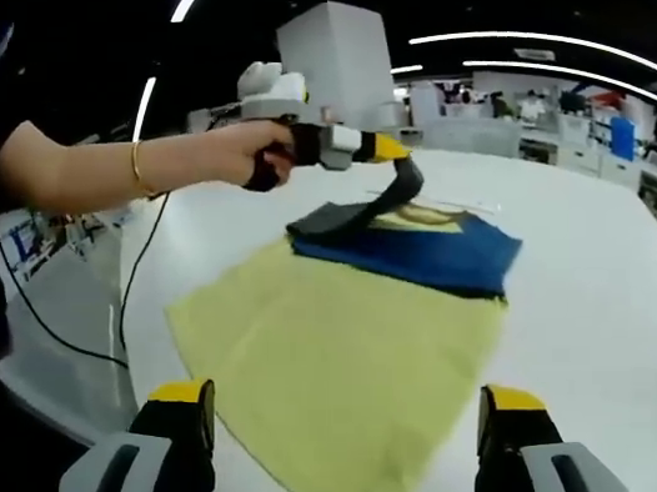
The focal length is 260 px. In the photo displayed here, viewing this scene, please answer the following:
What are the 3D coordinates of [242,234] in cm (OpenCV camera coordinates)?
(-17.0, -2.5, 50.9)

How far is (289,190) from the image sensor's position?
2.473 feet

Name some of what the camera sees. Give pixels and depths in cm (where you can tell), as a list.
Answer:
- white desk (602, 305)
- garment (420, 247): 33.3 cm
- yellow template (327, 361): 20.7 cm

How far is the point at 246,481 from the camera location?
117 mm

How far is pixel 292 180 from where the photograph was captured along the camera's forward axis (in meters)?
0.865

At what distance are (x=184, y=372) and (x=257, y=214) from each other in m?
0.436

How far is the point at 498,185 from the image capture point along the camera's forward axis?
0.531 m

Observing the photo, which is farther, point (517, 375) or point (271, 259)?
point (271, 259)

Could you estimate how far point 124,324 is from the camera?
1.002 ft

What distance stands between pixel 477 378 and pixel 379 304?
12.5 cm

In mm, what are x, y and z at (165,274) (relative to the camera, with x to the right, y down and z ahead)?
(-301, 47, 422)

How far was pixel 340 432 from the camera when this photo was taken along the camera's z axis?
147 mm

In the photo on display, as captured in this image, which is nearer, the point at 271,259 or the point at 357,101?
the point at 271,259

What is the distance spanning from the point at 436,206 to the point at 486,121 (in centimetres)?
77.3

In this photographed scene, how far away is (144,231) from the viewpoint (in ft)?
2.498

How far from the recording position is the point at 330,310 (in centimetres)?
26.5

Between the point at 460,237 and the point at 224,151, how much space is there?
31.4 cm

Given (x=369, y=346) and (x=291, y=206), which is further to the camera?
(x=291, y=206)
